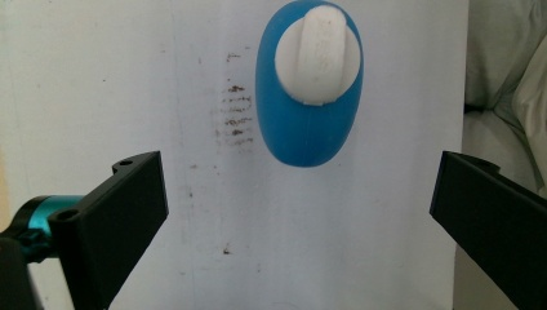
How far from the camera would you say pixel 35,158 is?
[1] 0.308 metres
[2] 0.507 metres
[1] 0.308 metres
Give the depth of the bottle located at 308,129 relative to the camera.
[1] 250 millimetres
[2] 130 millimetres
[2] 130 millimetres
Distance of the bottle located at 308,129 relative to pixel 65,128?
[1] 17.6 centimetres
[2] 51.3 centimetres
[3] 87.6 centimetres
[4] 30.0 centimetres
[4] 30.0 centimetres
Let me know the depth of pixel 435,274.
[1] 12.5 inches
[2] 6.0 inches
[1] 12.5 inches
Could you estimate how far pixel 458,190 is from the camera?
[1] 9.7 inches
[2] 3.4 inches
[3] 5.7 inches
[2] 3.4 inches
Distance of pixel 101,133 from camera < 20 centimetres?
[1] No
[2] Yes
[1] No
